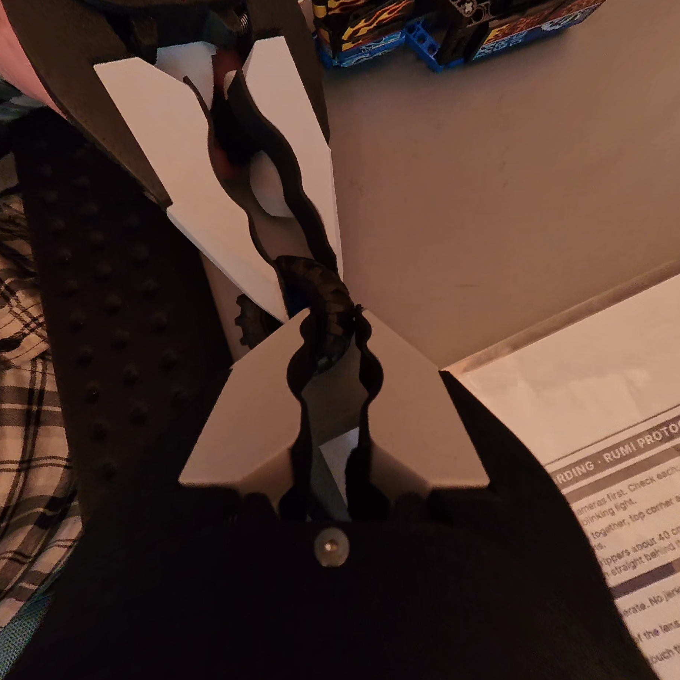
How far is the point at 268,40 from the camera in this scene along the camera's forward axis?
0.113 metres

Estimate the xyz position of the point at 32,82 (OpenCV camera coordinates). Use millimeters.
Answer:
(-112, -94, 106)

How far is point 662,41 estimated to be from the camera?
16.8 cm

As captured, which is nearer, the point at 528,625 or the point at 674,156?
the point at 528,625

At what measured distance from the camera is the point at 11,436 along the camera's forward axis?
0.180 metres

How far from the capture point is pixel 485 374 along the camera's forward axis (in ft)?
0.503

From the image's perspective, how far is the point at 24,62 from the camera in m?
0.102

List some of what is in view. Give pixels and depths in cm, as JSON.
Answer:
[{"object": "black perforated panel", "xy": [107, 300], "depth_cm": 16.9}, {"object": "tyre", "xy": [322, 293], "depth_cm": 12.7}]

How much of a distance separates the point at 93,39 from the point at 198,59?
0.130ft

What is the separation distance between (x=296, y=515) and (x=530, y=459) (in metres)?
0.124

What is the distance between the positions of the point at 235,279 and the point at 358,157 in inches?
4.70

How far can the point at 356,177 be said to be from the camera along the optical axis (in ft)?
0.597

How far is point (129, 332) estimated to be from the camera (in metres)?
0.164

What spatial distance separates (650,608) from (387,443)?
157 millimetres

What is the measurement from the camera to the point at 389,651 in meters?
0.039

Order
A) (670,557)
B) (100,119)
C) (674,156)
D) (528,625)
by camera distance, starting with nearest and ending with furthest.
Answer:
(528,625)
(100,119)
(670,557)
(674,156)

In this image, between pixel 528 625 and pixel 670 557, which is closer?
pixel 528 625

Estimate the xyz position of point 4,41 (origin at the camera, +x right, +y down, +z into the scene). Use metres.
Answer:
(-0.115, -0.102, 0.100)
